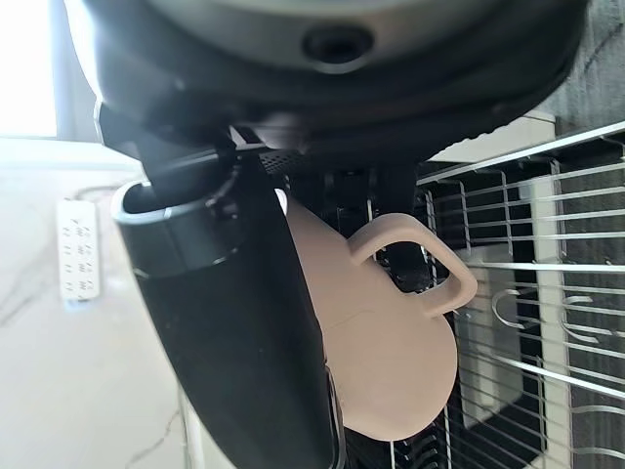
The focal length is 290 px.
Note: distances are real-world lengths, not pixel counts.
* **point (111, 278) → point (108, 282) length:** 10 mm.
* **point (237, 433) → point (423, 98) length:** 76 mm.
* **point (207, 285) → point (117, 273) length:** 732 mm.
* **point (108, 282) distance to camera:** 645 mm.
